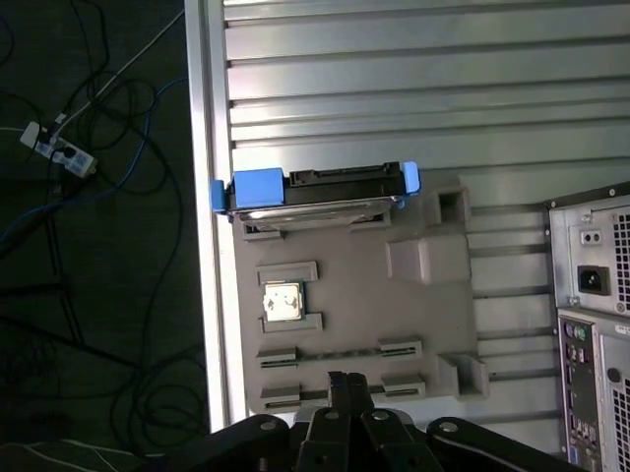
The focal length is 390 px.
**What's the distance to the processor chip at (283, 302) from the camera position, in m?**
I'd estimate 0.349m.

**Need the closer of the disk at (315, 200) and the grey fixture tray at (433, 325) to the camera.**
Going with the disk.

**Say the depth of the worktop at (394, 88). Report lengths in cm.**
That's 37.4cm.

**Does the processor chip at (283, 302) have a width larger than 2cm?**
yep

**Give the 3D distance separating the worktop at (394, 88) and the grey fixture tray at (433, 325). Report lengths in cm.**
Approximately 22.9cm.

